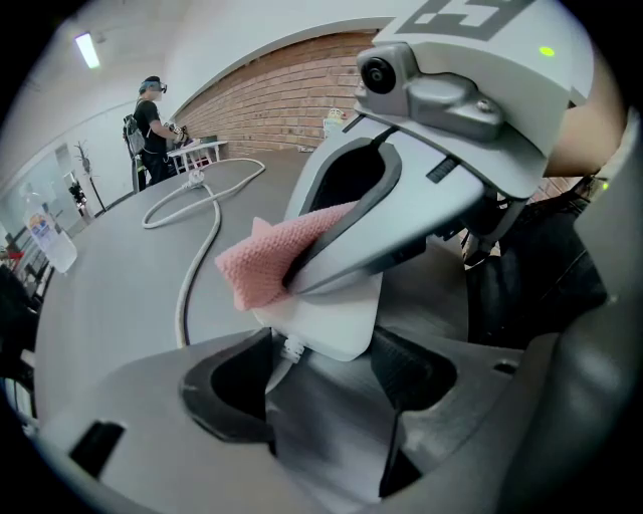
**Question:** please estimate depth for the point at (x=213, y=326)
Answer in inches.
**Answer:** The depth is 3.9 inches.

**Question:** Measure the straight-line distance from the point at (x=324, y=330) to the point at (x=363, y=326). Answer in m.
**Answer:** Around 0.026 metres.

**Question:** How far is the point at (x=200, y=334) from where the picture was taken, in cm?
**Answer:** Close to 9.2 centimetres.

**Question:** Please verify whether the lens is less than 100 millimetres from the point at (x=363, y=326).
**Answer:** yes

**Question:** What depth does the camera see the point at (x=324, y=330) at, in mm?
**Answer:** Close to 83 millimetres.

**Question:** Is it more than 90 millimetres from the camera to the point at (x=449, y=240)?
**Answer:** yes

